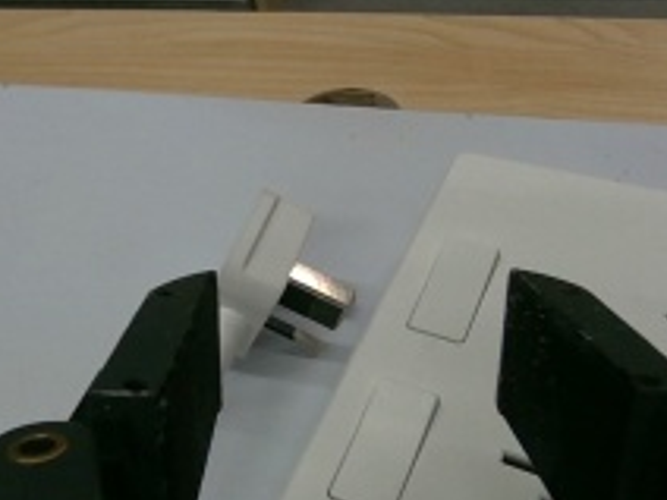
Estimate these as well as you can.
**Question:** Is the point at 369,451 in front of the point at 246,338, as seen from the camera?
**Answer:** yes

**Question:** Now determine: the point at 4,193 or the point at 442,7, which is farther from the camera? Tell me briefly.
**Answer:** Looks like the point at 442,7.

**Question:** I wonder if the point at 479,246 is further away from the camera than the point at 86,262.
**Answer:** no

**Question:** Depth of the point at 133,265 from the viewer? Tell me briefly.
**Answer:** 21.9 cm.

